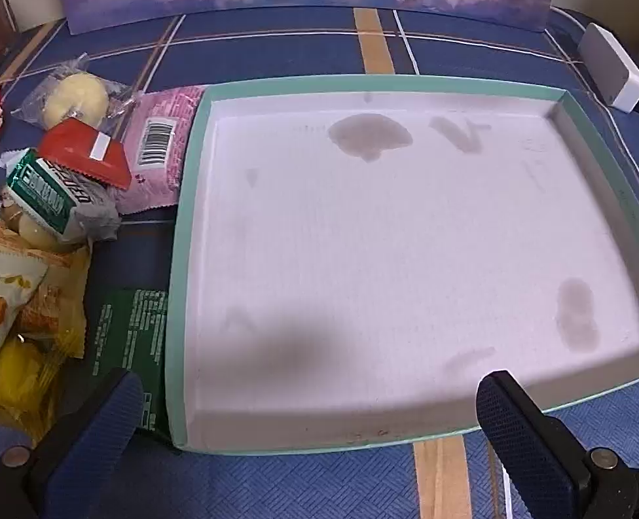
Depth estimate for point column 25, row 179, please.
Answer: 17.6cm
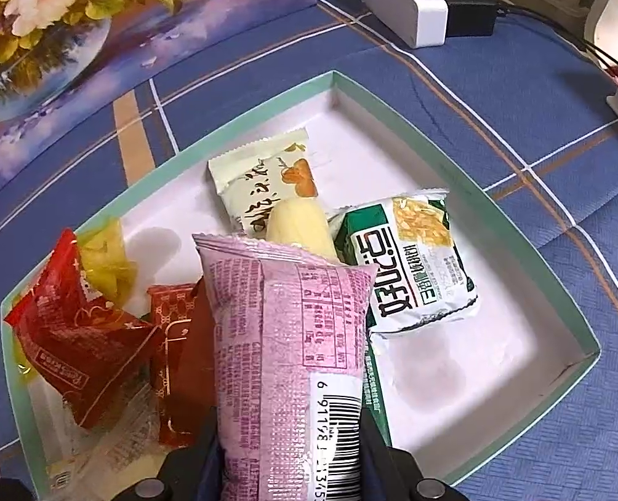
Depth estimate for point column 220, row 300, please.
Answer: 11.0cm
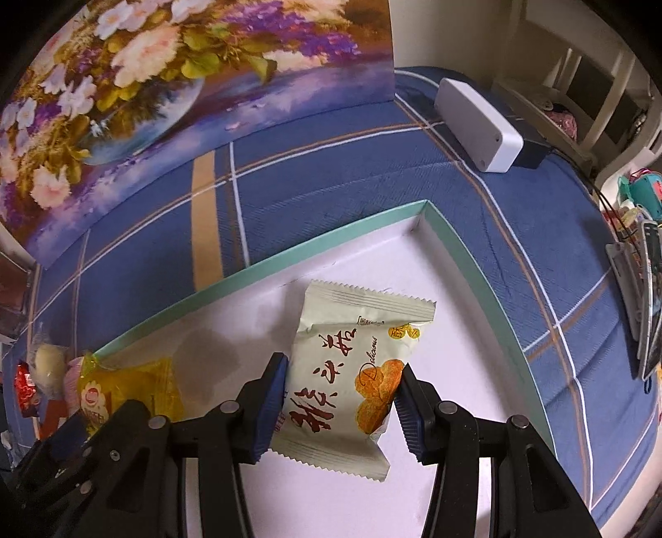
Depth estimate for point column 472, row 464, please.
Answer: 4.8cm
